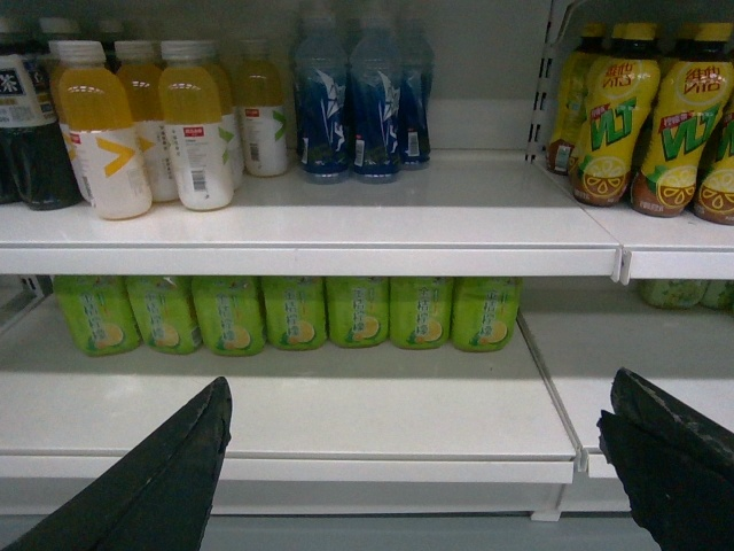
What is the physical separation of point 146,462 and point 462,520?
70.7 centimetres

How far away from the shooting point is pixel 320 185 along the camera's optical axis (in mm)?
649

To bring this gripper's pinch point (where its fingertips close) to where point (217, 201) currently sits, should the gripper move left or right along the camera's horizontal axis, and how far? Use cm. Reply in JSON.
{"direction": "left", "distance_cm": 19.7}

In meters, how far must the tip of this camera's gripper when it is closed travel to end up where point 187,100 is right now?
0.50

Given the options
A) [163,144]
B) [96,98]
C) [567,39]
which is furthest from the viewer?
[567,39]

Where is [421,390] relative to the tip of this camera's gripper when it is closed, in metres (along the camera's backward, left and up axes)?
(-0.564, -0.061, -0.135)

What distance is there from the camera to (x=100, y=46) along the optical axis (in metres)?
0.47

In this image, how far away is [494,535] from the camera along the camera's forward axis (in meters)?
0.66

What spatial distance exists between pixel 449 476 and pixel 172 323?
1.492ft

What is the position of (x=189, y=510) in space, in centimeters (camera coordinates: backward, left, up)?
(-8.1, 3.3, -4.1)

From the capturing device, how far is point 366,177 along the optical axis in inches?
25.86

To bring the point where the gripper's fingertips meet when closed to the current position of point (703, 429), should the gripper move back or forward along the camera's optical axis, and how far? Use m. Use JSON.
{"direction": "back", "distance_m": 0.023}

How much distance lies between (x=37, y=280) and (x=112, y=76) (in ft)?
1.98

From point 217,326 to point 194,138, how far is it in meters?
0.29

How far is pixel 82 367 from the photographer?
70.3 cm

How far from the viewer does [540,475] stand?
575mm

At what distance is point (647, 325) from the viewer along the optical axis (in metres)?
0.80

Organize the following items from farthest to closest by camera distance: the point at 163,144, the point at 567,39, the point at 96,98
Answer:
the point at 567,39 → the point at 163,144 → the point at 96,98

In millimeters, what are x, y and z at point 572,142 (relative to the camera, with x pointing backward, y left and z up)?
(-672, -294, 205)

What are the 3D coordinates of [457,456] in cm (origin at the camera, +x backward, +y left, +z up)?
(-57.8, -10.6, -22.1)

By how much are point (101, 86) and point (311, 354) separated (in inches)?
17.58

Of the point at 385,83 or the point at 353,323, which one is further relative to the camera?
the point at 353,323

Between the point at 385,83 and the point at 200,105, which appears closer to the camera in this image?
the point at 200,105

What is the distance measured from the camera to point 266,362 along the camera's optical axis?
0.71 m

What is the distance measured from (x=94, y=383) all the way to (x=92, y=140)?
37.3 centimetres

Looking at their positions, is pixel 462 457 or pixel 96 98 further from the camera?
pixel 462 457

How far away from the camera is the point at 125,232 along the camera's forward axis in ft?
1.66
